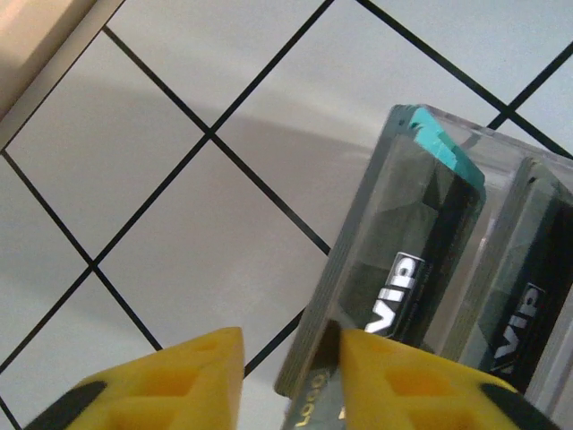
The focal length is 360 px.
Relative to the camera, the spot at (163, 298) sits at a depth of 7.4 inches.
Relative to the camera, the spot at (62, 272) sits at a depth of 8.0 inches.
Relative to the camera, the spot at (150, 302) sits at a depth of 7.4 inches.
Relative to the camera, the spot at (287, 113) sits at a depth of 7.0 inches.
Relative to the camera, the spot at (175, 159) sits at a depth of 7.5 inches.
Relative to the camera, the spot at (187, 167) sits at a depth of 7.4 inches.
